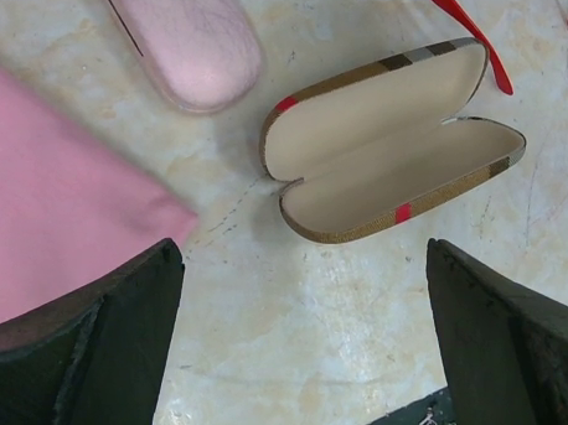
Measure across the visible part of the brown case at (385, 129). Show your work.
True span ≈ 8.4 cm
Opposite edges: (361, 67), (417, 213)
Span in the image = √((417 − 361)² + (213 − 67)²) = 156 px
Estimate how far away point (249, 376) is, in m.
0.272
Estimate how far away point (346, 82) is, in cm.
25.6
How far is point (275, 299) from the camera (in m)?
0.283
